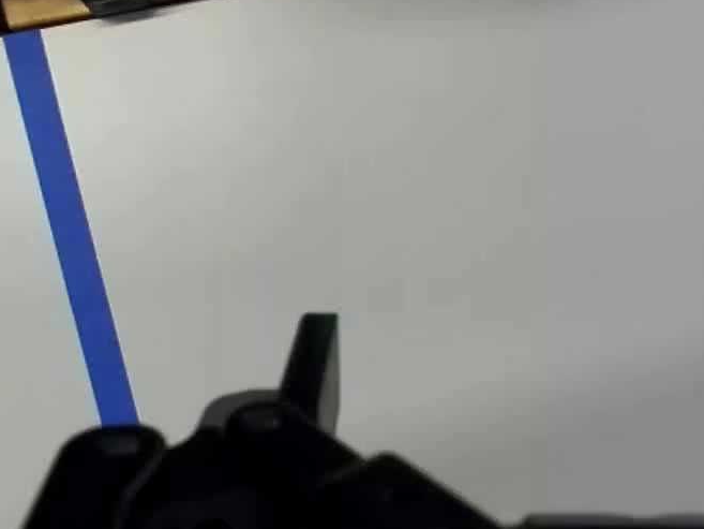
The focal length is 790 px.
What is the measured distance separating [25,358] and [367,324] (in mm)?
227

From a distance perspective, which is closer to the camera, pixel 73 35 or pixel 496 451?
pixel 73 35

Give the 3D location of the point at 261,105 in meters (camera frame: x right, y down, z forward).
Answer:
(-0.060, -0.108, 0.536)

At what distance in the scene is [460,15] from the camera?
54.5 cm

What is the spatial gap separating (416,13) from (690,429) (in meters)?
0.367

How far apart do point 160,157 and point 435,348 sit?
23.0cm

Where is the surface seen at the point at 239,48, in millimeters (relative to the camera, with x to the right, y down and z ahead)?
(-75, -145, 532)

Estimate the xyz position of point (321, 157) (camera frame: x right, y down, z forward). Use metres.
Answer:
(-0.020, -0.074, 0.542)

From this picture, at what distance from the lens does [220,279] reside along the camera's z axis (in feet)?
1.775

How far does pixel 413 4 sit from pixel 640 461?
37.2 cm

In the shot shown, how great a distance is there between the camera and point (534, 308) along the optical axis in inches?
22.14

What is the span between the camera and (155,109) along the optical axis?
20.86 inches

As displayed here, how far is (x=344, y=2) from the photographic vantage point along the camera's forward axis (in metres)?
0.537

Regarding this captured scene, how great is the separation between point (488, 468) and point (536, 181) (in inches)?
8.27

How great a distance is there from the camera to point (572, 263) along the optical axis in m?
0.563

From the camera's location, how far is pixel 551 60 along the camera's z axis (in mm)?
553

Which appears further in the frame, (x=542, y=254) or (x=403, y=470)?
(x=542, y=254)

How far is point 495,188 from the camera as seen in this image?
1.818ft

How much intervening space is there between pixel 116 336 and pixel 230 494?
1.465ft

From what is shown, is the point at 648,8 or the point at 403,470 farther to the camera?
the point at 648,8

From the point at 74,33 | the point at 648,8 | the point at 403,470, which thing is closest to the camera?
the point at 403,470

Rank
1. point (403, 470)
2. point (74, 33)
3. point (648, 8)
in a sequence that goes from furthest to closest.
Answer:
1. point (648, 8)
2. point (74, 33)
3. point (403, 470)

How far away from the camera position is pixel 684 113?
1.854ft
